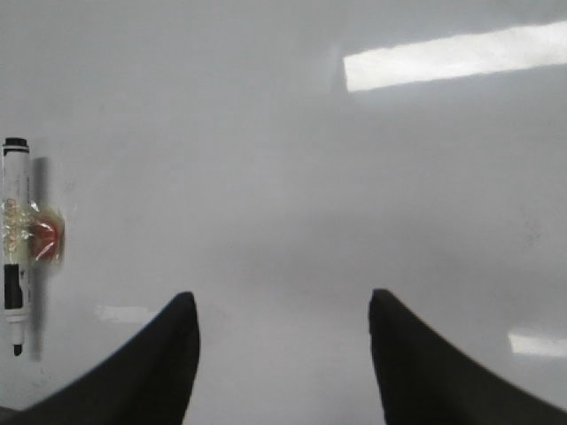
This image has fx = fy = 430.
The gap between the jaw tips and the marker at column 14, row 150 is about 269 millimetres.
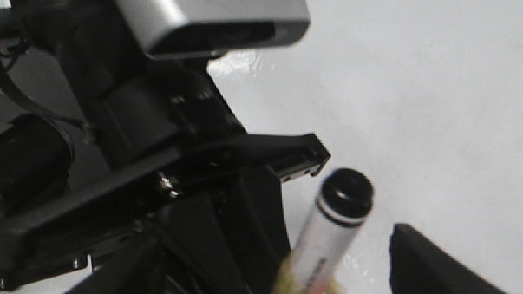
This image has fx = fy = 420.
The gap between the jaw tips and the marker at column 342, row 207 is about 22 millimetres.
